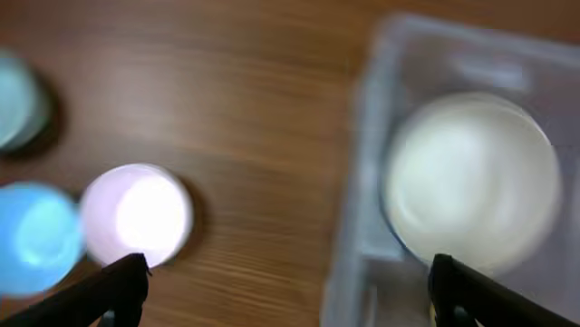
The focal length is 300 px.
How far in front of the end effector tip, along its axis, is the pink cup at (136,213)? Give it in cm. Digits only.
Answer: 23.5
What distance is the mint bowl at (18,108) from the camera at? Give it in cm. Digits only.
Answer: 36.0
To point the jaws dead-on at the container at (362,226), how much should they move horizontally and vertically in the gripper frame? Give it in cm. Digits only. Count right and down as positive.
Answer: 9.8, 18.0
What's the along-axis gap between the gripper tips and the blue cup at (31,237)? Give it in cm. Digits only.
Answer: 21.3
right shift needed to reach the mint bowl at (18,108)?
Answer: No.
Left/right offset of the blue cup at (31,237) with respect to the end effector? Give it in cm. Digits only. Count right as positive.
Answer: -32.3
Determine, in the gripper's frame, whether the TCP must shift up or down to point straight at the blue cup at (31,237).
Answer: down
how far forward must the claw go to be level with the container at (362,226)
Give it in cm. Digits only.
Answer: 25.1
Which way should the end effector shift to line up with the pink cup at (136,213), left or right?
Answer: left
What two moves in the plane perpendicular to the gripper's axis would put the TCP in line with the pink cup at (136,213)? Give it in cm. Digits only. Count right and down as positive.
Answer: -19.7, 14.8
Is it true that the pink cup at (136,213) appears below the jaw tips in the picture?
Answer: No.
